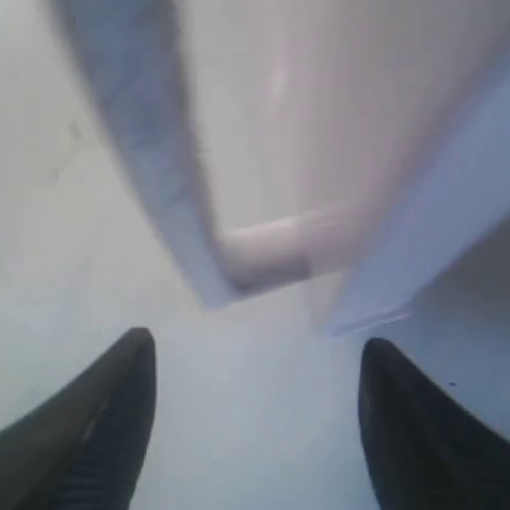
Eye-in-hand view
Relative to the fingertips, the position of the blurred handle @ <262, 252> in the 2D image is higher.
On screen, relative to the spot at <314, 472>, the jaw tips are higher.
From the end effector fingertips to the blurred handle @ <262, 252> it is 10 centimeters.
